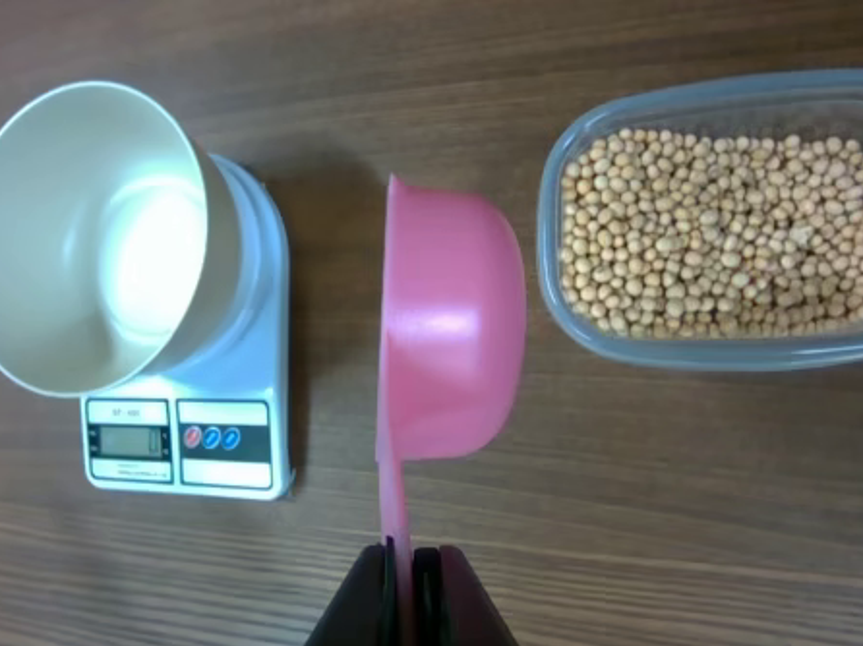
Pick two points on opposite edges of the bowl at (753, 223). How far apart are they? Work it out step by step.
Physical size ≈ 12.3 cm
Edge pixels: (743, 75), (764, 370)
Size in pixels = √((764 - 743)² + (370 - 75)²) = 296 px
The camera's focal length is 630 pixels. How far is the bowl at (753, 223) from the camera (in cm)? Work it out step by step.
Depth = focal length · physical size / size in pixels = 630 · 12.3 / 296 = 26.2 cm
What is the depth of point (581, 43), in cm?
35.5
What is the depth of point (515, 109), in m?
0.365
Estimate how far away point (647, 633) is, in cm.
32.5
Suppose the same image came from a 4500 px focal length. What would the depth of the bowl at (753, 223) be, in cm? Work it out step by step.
Depth = focal length · physical size / size in pixels = 4500 · 12.3 / 296 = 187.0 cm
